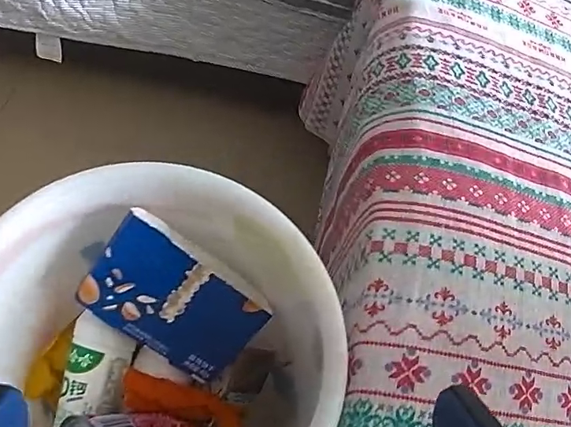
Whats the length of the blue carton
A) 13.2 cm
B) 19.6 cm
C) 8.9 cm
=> C
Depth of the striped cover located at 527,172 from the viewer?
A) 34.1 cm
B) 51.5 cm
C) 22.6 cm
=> C
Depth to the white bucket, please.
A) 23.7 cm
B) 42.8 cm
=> A
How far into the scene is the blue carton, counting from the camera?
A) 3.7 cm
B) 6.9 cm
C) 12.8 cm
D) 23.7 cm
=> D
